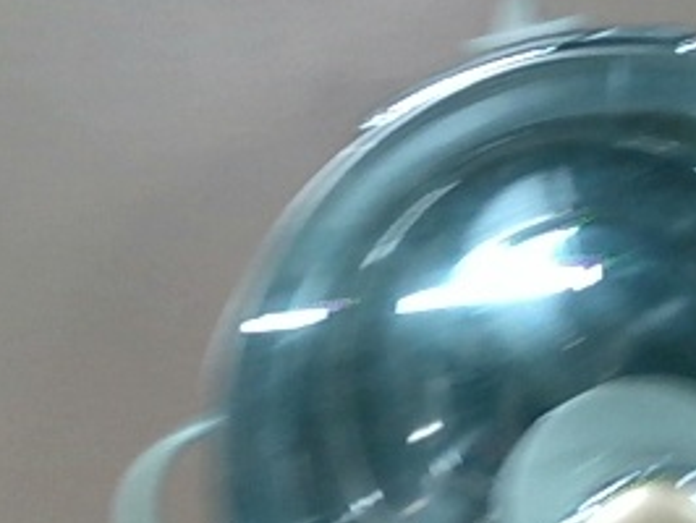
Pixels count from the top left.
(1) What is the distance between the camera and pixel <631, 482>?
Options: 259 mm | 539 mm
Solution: 259 mm
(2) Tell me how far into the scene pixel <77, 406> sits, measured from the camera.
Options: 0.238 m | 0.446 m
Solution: 0.446 m
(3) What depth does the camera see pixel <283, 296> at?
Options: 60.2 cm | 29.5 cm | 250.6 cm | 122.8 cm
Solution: 29.5 cm
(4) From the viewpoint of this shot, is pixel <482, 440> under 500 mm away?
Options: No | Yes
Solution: Yes
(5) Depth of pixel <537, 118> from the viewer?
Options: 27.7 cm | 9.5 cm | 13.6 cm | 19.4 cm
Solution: 27.7 cm
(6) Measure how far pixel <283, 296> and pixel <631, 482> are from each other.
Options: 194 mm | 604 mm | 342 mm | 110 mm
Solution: 110 mm
